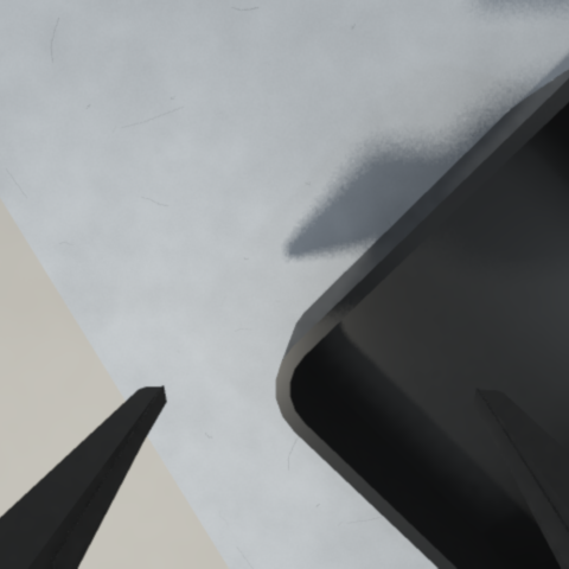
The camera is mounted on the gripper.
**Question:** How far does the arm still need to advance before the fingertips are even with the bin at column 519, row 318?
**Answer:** 0.079 m.

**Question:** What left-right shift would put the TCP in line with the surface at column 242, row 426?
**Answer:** 0.039 m to the left.

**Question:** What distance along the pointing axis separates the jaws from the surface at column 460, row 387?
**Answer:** 0.072 m.

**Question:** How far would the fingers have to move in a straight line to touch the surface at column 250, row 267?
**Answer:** 0.098 m.

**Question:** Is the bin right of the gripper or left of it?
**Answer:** Right.

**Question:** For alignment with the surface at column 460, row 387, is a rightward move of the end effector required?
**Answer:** Yes.

